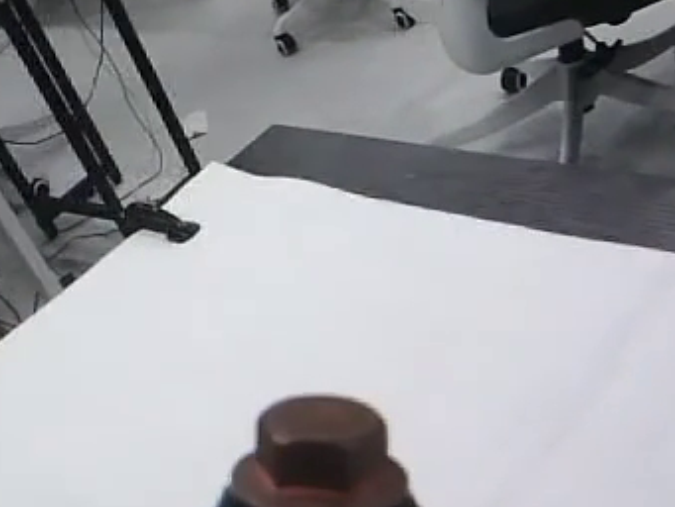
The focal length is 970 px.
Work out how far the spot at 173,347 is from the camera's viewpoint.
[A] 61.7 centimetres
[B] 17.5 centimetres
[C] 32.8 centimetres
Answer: [A]
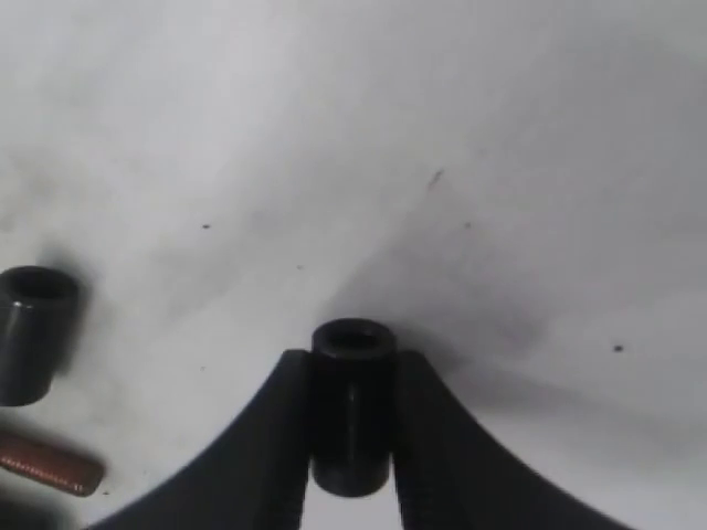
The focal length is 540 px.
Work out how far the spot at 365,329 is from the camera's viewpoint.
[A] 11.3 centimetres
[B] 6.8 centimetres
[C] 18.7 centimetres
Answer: [A]
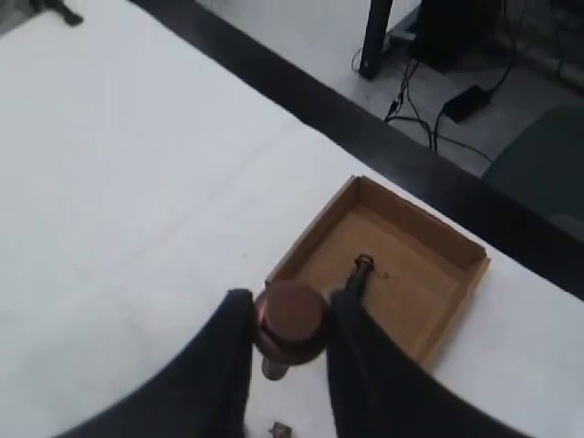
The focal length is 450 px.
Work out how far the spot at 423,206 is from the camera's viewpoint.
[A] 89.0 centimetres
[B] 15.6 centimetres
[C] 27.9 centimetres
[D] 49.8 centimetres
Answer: [D]
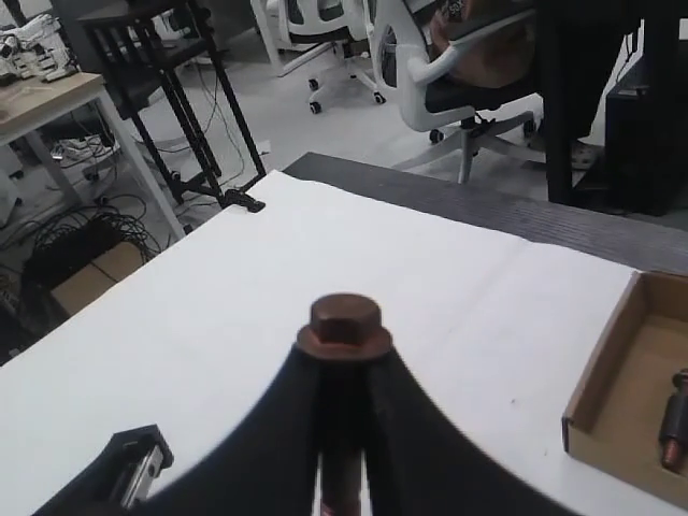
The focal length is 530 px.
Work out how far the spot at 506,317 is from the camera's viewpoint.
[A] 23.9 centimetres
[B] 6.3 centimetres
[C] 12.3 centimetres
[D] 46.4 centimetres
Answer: [D]
